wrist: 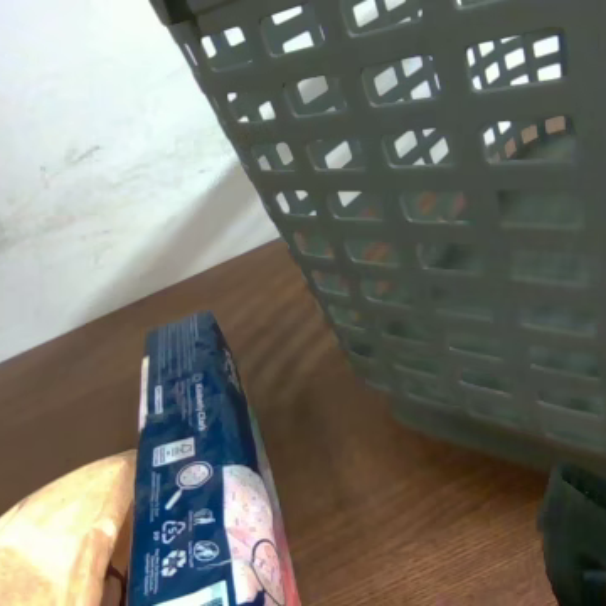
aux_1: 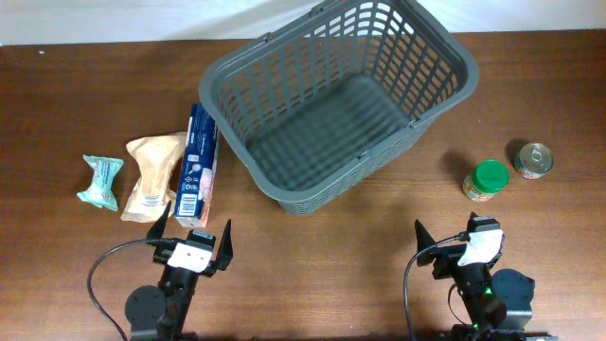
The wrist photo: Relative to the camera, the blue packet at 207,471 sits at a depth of 0.26m.
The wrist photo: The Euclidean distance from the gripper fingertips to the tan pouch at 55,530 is 0.27m.
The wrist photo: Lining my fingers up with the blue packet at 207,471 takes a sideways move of 0.03m to the left.
